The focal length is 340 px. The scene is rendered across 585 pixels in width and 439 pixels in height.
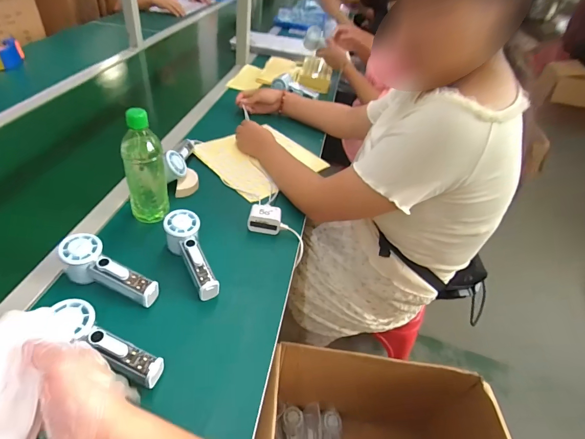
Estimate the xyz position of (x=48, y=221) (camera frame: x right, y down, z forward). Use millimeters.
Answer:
(-688, 6, 908)

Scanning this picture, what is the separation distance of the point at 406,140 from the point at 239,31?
909 millimetres

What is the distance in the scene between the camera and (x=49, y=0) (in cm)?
163.1

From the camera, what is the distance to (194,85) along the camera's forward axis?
6.983ft

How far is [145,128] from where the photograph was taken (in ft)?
1.709

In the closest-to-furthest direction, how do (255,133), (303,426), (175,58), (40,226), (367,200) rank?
(367,200)
(255,133)
(40,226)
(303,426)
(175,58)

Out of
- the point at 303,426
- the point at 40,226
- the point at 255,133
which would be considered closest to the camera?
the point at 255,133

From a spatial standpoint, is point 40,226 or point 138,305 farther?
point 40,226

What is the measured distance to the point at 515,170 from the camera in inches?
23.29

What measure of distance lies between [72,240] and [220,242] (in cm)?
22.9

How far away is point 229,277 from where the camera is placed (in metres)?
0.548

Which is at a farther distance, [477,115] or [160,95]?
[160,95]

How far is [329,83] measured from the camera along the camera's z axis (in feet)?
3.845

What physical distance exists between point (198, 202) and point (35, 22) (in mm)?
1563

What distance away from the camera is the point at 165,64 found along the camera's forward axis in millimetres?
1907

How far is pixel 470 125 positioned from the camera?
507 millimetres

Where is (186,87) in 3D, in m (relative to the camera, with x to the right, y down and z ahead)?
(-0.667, -0.823, 2.085)

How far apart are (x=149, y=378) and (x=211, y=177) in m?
0.441

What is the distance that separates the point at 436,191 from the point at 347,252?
0.814ft

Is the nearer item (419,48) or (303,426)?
(419,48)

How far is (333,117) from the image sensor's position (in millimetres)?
914

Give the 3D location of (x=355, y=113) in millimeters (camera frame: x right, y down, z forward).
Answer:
(156, -269, 885)

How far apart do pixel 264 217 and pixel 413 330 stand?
0.524 m
